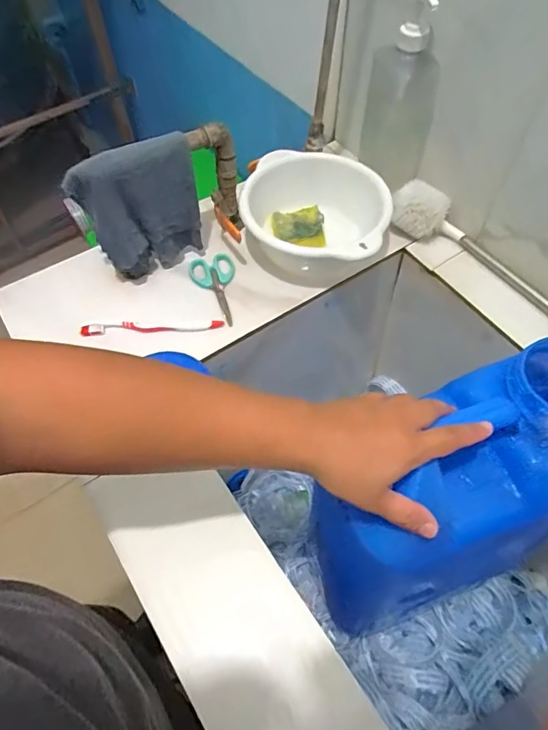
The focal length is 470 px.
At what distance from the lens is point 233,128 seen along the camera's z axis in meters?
1.579

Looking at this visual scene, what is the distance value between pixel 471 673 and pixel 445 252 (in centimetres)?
63.1

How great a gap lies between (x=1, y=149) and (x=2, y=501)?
45.63 inches

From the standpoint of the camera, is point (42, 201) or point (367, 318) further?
point (42, 201)

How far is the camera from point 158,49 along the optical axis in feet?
4.604

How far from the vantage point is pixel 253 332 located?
622 mm

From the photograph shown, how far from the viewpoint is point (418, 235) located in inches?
27.03

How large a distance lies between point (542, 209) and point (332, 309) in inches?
11.73

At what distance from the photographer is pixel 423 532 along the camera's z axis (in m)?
0.390

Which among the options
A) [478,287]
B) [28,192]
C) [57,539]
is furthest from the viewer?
[28,192]

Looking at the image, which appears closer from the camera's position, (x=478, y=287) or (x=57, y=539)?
(x=478, y=287)

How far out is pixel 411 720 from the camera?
2.111ft

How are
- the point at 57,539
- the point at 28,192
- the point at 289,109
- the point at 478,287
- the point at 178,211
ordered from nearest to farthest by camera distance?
the point at 178,211 < the point at 478,287 < the point at 57,539 < the point at 289,109 < the point at 28,192

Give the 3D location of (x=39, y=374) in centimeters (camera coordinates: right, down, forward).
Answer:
(-14.1, 0.6, 28.1)

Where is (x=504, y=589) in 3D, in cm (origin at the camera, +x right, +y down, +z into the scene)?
(38.1, 37.1, 77.1)

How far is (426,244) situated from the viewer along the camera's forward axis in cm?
69.5

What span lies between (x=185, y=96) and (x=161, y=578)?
60.58 inches

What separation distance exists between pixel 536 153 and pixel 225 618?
2.061 ft

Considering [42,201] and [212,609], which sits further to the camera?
[42,201]

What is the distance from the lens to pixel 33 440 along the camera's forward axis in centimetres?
27.8

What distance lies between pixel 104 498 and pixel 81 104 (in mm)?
1595

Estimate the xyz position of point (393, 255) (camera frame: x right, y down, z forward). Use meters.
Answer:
(0.180, -0.165, 0.700)

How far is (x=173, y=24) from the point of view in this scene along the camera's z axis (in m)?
1.288
